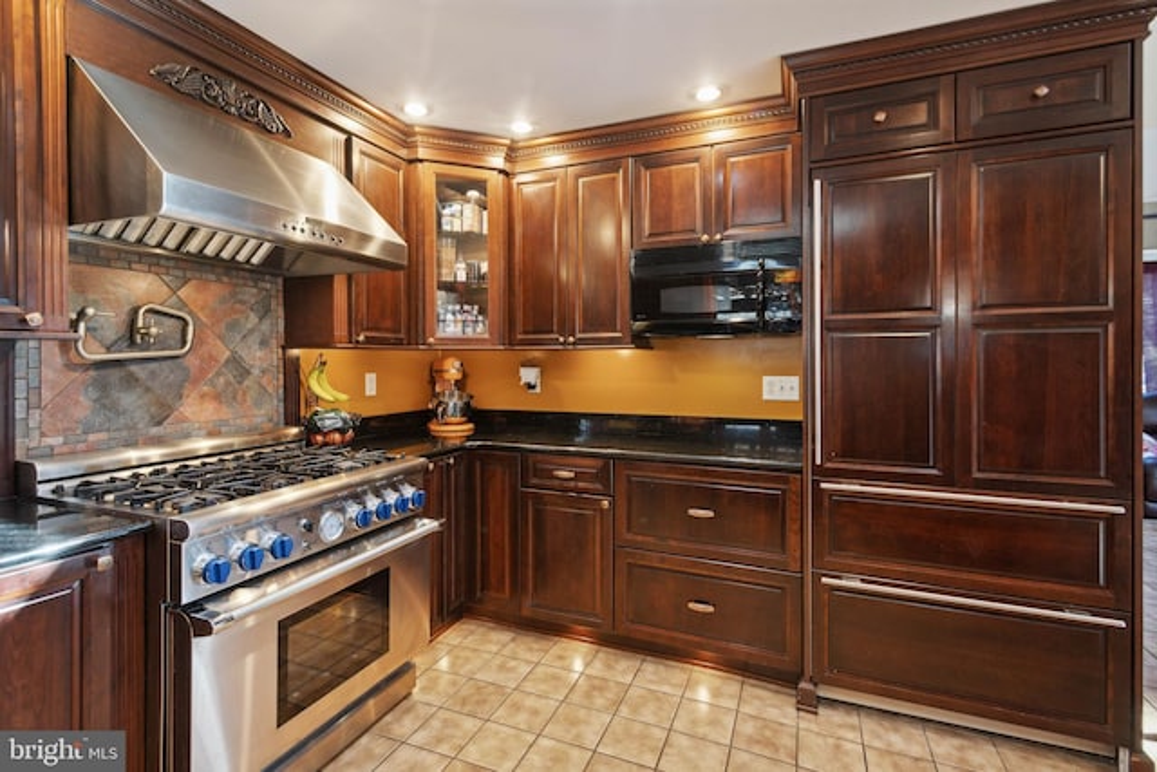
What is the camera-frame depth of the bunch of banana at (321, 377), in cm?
265.0
